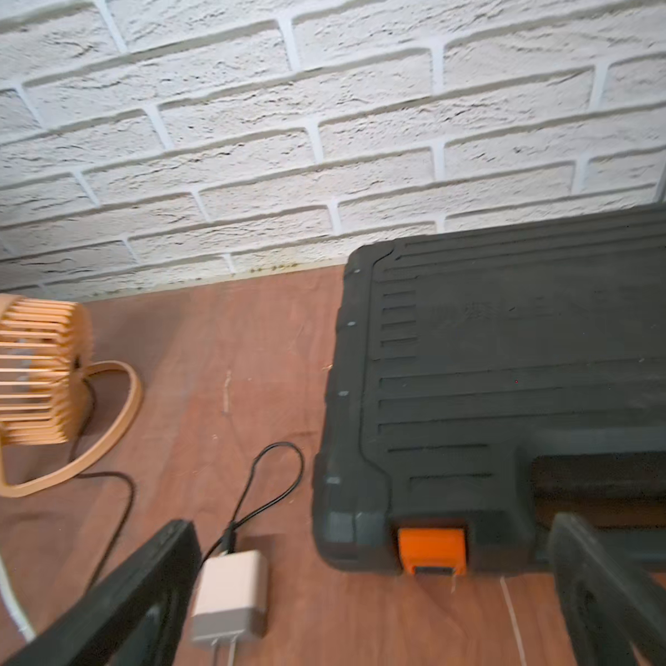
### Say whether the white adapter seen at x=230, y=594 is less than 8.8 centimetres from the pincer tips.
no

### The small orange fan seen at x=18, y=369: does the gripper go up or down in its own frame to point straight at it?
down

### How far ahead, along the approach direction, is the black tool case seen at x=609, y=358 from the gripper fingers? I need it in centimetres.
about 15.3 centimetres

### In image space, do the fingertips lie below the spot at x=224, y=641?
no

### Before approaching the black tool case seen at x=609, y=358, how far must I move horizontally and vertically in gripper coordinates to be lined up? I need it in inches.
right by 6.0 inches; down by 1.6 inches

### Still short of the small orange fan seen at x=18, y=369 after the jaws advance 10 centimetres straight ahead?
yes

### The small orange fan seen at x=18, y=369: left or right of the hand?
left

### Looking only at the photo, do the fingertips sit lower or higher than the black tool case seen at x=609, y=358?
lower

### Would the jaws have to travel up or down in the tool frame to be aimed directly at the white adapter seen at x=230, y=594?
down

